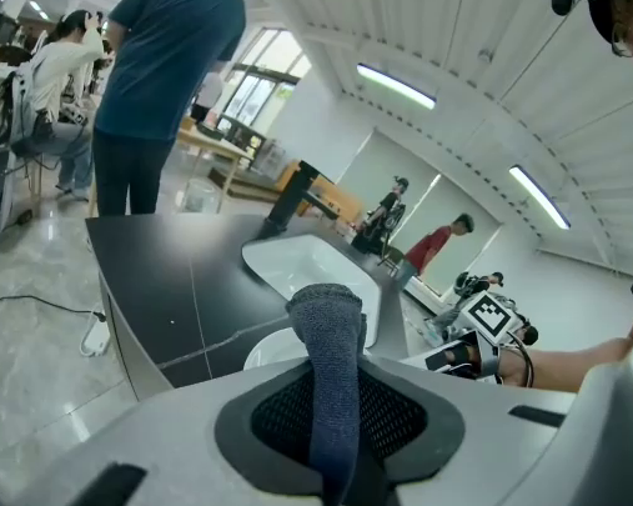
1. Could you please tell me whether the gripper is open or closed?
The gripper appears to be closed, with the dark fabric item held at its front.
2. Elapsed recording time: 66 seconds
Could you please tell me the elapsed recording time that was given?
The elapsed recording time given is 66 seconds.
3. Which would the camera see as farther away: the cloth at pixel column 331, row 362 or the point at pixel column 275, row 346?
The point at pixel column 275, row 346
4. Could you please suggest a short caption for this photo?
Wrist-camera view of a busy indoor workspace
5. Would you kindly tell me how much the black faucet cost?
I'm sorry, but I can't tell the faucet's price from the photo.
